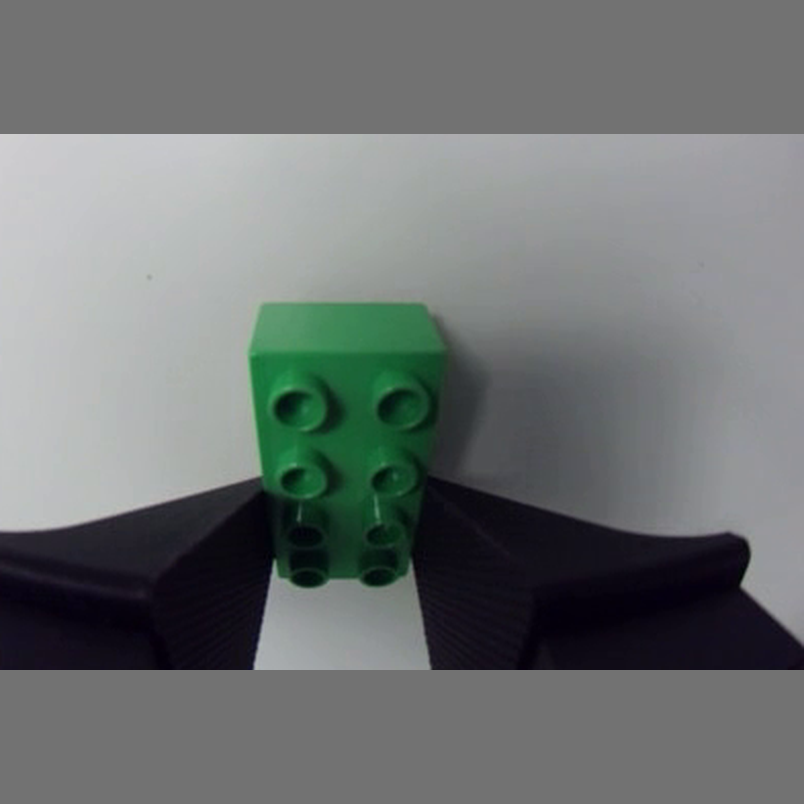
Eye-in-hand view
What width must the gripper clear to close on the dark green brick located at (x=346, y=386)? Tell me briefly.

Best guess: 3.2 centimeters.

